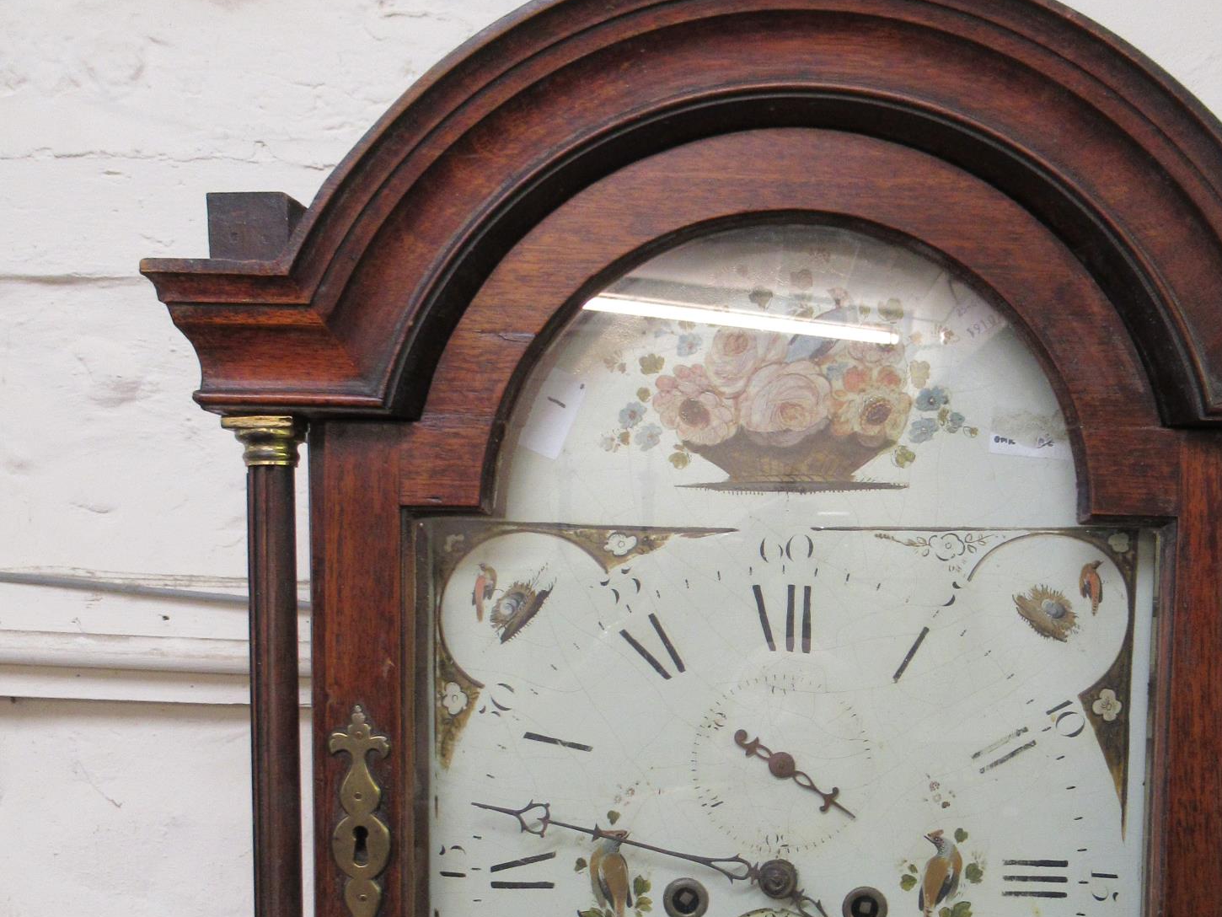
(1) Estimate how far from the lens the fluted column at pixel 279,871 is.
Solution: 73.1 cm
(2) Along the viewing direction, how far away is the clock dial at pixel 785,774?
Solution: 75.1 cm
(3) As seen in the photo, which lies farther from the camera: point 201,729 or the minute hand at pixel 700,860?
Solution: point 201,729
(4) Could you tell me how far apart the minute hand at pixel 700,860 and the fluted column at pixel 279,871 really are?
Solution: 18.3 cm
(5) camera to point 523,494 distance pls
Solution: 74.9 cm
